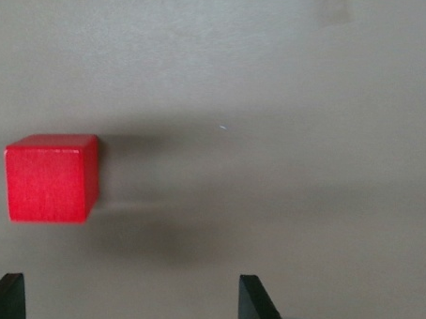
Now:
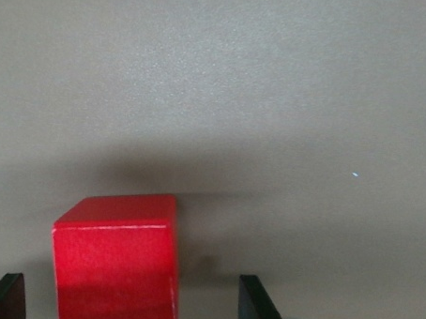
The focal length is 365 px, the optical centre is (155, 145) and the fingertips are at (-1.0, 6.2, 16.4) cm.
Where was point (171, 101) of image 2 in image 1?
[96, 68]
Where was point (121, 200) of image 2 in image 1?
[57, 135]
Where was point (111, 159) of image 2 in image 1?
[52, 107]
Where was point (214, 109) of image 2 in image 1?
[126, 75]
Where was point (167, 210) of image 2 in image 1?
[85, 142]
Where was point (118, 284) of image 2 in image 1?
[47, 187]
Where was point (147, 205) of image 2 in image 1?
[73, 138]
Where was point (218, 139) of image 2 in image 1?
[129, 96]
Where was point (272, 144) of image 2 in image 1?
[167, 102]
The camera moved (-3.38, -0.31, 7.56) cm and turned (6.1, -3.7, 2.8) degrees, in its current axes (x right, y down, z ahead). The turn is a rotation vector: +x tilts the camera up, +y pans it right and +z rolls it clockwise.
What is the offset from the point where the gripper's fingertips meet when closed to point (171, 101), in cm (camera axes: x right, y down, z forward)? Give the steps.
In image 1: (96, 68)
Lens distortion: small
Without the rotation = (96, 68) rotated by (-6.1, 3.7, -2.8) degrees = (118, 111)
Parallax in x = 118 - 171 = -53 px
Pixels from centre = 118 - 155 = -37 px
Depth = (focal length * move right - pixels from centre * move ahead) / parallax = (365 * (-3.38) - (-37) * 7.56) / (-53) = (-1233.7 - (-279.72)) / (-53) = -953.98 / (-53) = 18.0 cm
Right of the camera = (x - centre x) * depth / focal length = (171 - 155) * 18.0 / 365 = 0.8 cm
Down from the camera = (y - centre y) * depth / focal length = (101 - 145) * 18.0 / 365 = -2.2 cm
From the fingertips = (right, down, depth) - fingertips = (0.8, -2.2, 18.0) - (-1.0, 6.2, 16.4) = (1.8, -8.4, 1.6) cm
Would closing now pinch that exact spot? no
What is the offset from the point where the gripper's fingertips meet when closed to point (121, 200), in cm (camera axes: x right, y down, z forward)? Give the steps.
In image 1: (57, 135)
Lens distortion: small
Without the rotation = (57, 135) rotated by (-6.1, 3.7, -2.8) degrees = (82, 178)
Parallax in x = 82 - 121 = -39 px
Pixels from centre = 82 - 155 = -73 px
Depth = (focal length * move right - pixels from centre * move ahead) / parallax = (365 * (-3.38) - (-73) * 7.56) / (-39) = (-1233.7 - (-551.88)) / (-39) = -681.82 / (-39) = 17.5 cm
Right of the camera = (x - centre x) * depth / focal length = (121 - 155) * 17.5 / 365 = -1.6 cm
Down from the camera = (y - centre y) * depth / focal length = (200 - 145) * 17.5 / 365 = 2.6 cm
From the fingertips = (right, down, depth) - fingertips = (-1.6, 2.6, 17.5) - (-1.0, 6.2, 16.4) = (-0.6, -3.6, 1.1) cm
Would closing now pinch that exact spot? no
